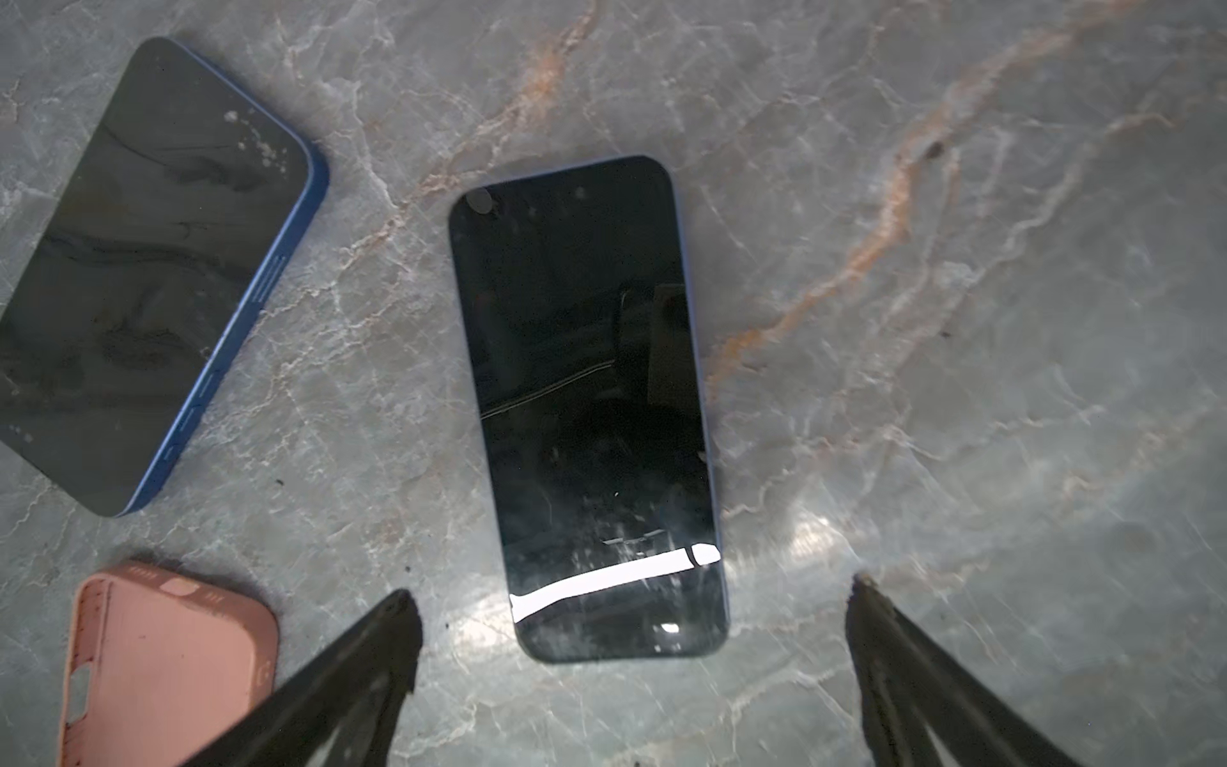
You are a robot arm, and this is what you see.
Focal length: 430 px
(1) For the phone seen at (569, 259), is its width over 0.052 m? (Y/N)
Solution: Y
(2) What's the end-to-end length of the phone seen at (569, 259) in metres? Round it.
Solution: 0.15 m
